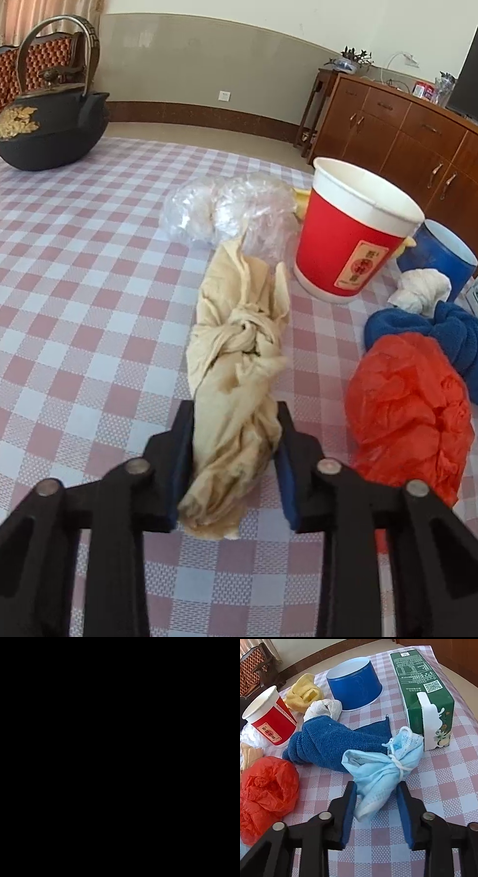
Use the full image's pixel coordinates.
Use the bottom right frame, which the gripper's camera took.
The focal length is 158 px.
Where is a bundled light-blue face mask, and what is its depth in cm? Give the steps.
Position in the image: (381, 768)
Edge pixels: (356, 750), (397, 784)
Span in the image = √((397 - 356)² + (784 - 750)²) = 53 px
Actual span ≈ 4.0 cm
Distance = focal length × actual span / span in the image = 158 × 4.0 / 53 = 11.9 cm
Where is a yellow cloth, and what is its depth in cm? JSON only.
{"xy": [303, 694], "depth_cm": 23.1}
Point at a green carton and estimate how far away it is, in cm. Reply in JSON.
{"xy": [425, 691], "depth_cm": 11.7}
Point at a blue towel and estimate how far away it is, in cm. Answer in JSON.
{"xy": [333, 745], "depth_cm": 13.4}
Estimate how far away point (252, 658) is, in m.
1.582
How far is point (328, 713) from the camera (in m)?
0.197
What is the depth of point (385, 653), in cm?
34.9
